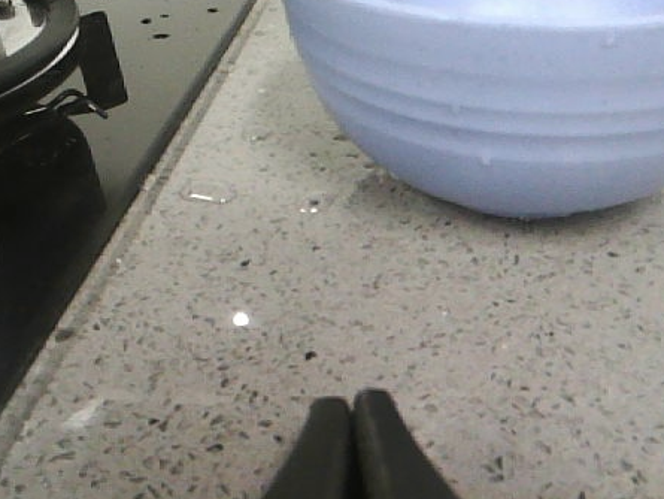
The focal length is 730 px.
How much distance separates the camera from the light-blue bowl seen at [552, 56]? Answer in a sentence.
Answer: In camera coordinates, the light-blue bowl seen at [552, 56] has a depth of 5.7 inches.
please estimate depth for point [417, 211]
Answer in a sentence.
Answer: Point [417, 211] is at a depth of 8.8 inches.
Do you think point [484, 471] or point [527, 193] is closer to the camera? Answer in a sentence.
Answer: Between point [484, 471] and point [527, 193], the one more in the foreground is point [484, 471].
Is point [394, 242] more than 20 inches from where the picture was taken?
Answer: Nope
